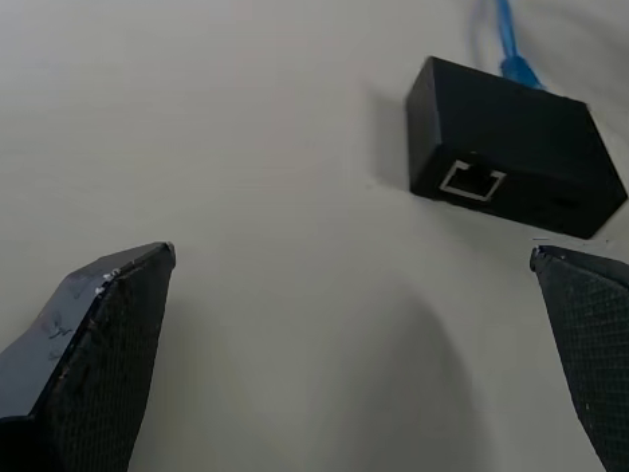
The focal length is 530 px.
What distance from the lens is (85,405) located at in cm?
6.4

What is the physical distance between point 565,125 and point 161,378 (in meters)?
0.132

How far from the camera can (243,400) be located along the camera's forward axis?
9.6cm

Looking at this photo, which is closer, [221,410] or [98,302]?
[98,302]

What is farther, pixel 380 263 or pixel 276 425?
pixel 380 263

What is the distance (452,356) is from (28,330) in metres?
0.084

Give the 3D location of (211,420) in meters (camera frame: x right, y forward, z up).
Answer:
(-0.018, 0.092, -0.032)

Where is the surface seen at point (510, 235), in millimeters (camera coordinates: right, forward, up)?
(54, 147, 0)

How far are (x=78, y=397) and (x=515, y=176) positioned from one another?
11.4 cm

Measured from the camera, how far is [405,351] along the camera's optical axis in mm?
114

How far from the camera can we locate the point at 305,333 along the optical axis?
4.30 inches

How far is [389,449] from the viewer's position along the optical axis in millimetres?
100

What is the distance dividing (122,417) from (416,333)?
66mm

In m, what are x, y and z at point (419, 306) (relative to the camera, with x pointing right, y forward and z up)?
(0.024, 0.122, -0.016)

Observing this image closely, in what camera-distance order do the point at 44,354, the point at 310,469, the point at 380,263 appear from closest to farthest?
the point at 44,354
the point at 310,469
the point at 380,263

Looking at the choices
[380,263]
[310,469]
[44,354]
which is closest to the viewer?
[44,354]

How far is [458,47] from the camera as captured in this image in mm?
201

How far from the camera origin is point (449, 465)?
0.101 m

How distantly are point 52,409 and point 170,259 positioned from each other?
41mm

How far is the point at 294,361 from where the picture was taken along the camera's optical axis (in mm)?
105

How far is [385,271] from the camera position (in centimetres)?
12.7

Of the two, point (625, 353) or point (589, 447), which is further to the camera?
point (589, 447)
